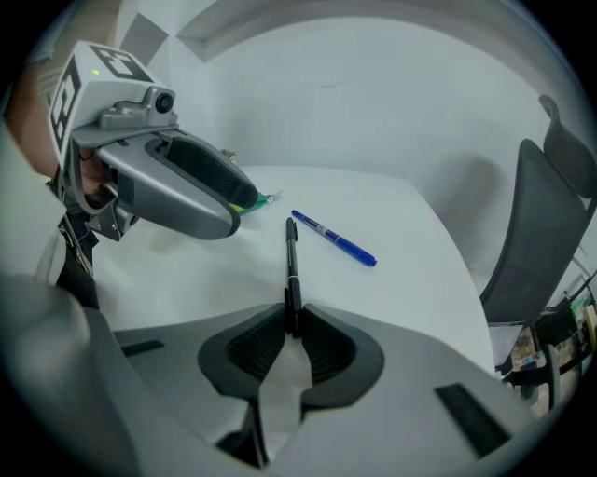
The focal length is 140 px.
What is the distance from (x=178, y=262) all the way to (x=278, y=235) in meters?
0.14

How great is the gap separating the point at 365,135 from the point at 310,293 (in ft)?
1.76

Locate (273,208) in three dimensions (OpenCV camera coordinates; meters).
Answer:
(-0.045, -0.048, 0.246)

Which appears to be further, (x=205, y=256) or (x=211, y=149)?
(x=205, y=256)

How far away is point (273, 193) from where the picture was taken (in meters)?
0.29

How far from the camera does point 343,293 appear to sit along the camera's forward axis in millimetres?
122

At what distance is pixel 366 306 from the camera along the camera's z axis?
0.362 ft

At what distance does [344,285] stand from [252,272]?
0.10 metres

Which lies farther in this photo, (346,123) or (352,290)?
(346,123)

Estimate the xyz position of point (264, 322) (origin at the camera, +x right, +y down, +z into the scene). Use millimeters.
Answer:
(-21, 54, 77)

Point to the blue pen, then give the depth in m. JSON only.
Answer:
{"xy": [333, 239], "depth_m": 0.169}

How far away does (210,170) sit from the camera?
111mm

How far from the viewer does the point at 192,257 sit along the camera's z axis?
0.519 ft

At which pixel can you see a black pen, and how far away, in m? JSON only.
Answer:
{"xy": [293, 265], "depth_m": 0.141}

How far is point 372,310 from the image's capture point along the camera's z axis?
0.349 feet

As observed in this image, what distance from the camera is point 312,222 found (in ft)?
0.64

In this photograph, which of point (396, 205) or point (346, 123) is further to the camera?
point (346, 123)

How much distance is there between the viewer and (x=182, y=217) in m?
0.07

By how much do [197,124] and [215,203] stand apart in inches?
29.72
